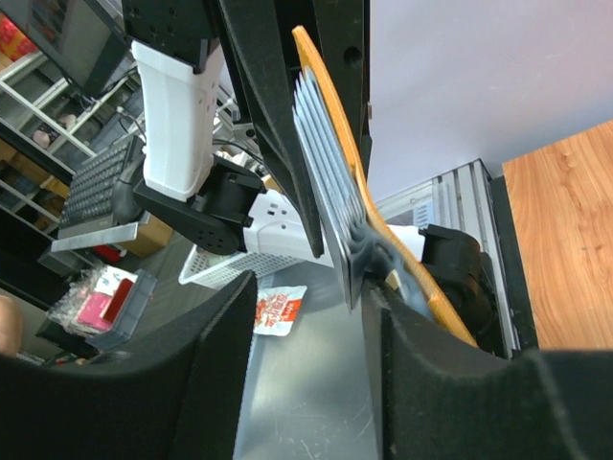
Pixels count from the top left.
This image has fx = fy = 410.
Estimate the camera's range to the spot at pixel [30, 254]. In mm, please. No need to be exact. Reply in plain English.

The depth is 4005 mm.

How much extra depth does the spot at pixel [60, 265] have over the spot at pixel [504, 39] (mm)? No need to be exact. Reply in plain English.

The spot at pixel [60, 265] is farther by 3611 mm.

Tell me the distance between the camera and the spot at pixel [166, 386]. In mm, please. No need to be exact. Reply in plain English.

Roughly 69 mm from the viewpoint.

Is it more than 630 mm from the camera to the spot at pixel [150, 47]?

No.

